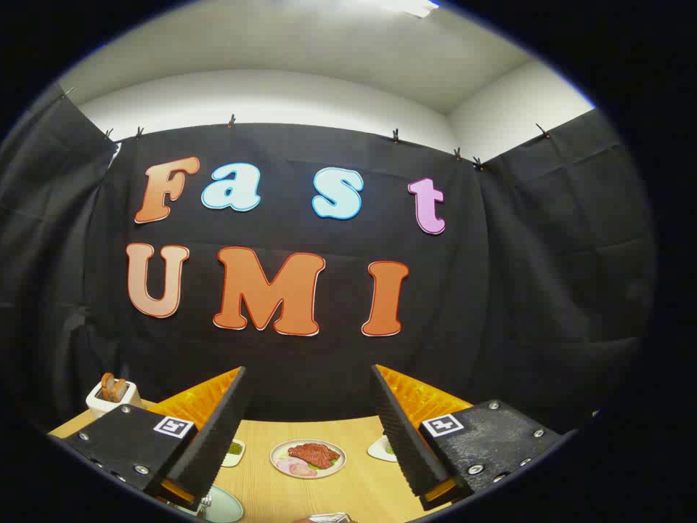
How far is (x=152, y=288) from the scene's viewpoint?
657mm

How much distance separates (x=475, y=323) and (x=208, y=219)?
1.224 metres

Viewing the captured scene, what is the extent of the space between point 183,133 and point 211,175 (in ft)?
1.258

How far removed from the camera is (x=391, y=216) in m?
0.913

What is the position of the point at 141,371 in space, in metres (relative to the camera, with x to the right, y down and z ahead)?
(-0.821, 0.517, 0.584)

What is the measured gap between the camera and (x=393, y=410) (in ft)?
0.298

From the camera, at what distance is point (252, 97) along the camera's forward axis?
1169 millimetres

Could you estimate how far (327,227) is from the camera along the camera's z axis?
0.845 meters

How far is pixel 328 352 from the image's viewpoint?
78.5 cm

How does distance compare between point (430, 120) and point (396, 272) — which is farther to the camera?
point (430, 120)

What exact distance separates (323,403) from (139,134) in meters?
1.739

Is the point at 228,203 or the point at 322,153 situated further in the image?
the point at 322,153

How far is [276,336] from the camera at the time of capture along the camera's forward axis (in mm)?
749

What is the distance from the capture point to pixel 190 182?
74.2 centimetres

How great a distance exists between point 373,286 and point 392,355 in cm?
32.0

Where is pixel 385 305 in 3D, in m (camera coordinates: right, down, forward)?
(0.138, 0.182, 0.855)
